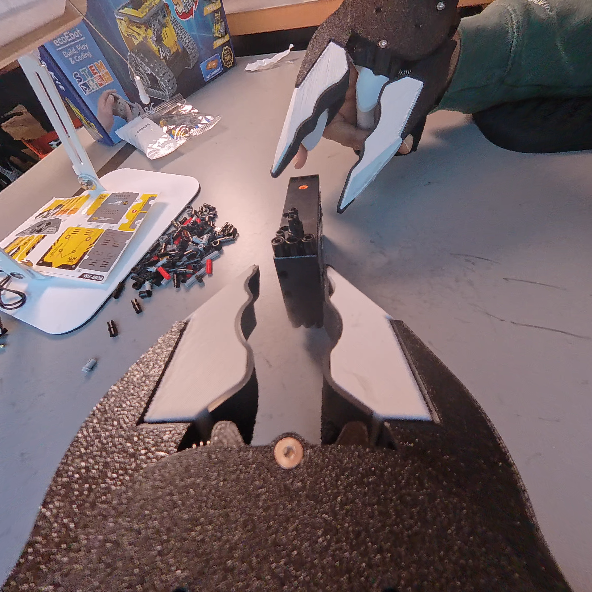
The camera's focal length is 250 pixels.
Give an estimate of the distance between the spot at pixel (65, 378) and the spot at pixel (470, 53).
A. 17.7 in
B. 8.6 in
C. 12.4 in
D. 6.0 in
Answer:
A
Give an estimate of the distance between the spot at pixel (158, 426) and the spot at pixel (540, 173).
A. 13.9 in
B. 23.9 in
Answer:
A
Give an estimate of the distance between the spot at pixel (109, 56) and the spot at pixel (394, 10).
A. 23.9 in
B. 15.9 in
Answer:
B
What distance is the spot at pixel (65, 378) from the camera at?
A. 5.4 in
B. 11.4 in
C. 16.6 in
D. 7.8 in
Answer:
D
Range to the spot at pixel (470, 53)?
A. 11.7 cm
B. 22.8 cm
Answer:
B
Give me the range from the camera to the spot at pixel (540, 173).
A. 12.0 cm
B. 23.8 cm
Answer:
B
